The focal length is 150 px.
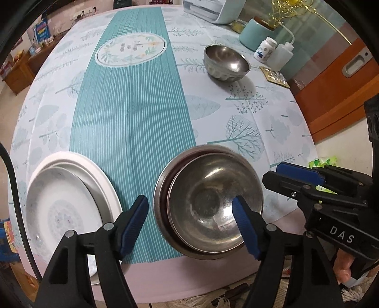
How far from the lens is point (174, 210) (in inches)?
5.91

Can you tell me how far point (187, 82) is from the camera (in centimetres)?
27.6

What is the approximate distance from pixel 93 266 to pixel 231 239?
0.667 feet

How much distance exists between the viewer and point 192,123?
0.823 ft

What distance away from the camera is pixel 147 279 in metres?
0.167

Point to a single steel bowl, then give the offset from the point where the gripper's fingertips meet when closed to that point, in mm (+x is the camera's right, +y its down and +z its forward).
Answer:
(226,63), offset (87, -263, 147)

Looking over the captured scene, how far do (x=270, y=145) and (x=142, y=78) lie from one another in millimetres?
306

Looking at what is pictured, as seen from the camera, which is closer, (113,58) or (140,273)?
(140,273)

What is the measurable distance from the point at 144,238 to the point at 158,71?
1.053 feet

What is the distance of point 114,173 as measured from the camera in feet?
0.666

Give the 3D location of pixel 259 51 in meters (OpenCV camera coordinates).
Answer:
(0.237, -0.366, 0.343)

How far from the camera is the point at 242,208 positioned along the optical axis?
0.095 m

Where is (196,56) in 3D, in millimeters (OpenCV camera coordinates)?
(21, -274, 311)

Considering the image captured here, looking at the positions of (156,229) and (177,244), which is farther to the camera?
(156,229)

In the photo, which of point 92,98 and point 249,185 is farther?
point 92,98

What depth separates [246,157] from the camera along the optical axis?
0.837 ft

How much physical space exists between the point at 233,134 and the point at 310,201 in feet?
0.674

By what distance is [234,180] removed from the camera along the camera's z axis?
180mm
